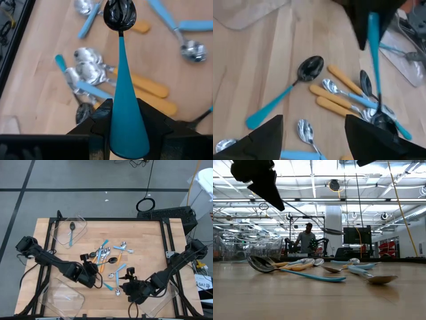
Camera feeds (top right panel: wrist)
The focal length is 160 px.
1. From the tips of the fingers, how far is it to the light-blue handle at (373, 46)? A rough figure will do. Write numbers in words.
sixteen centimetres
